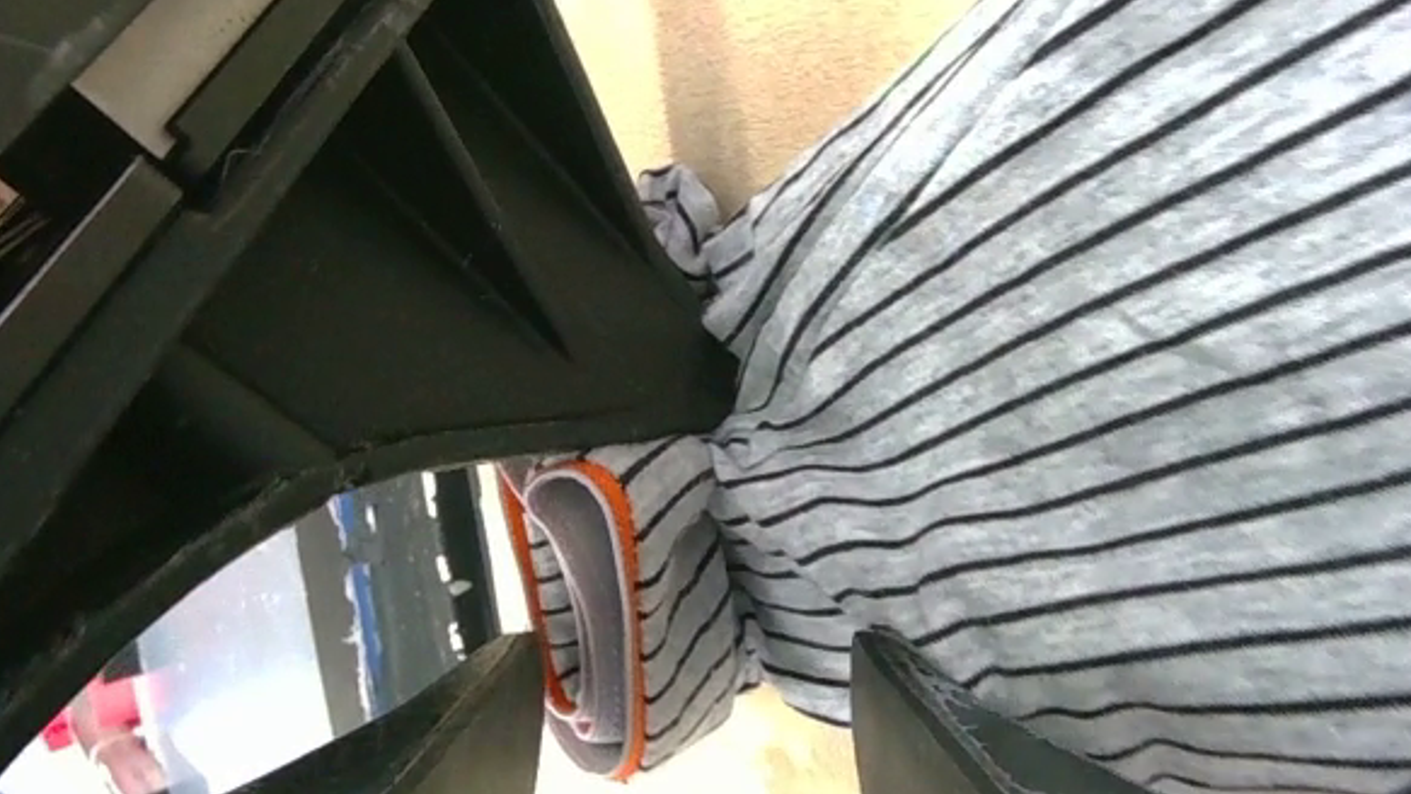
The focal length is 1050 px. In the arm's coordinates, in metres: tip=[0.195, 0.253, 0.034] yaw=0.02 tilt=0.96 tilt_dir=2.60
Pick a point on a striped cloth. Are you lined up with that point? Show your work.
Striped cloth: at (1211, 311)
Going straight down, the gripper lands at: (791, 605)
Offset right in the picture ≈ 0.055 m
Offset up in the picture ≈ 0.054 m
Picture right, in the arm's axes = (cos(yaw), sin(yaw)) = (cos(0.02), sin(0.02)) = (1.000, 0.020)
Picture up, in the arm's axes = (-sin(yaw), cos(yaw)) = (-0.020, 1.000)
Move = offset right * picture right + offset up * picture up = 0.055 * (1.000, 0.020) + 0.054 * (-0.020, 1.000) = (0.054, 0.055) m
Goal = tip + move = (0.195, 0.253) + (0.054, 0.055) = (0.249, 0.308) m
Length of the move = sqrt(0.054^2 + 0.055^2) = 0.077 m
Lined up (within 0.02 m)? 0.077 >= 0.02, so no
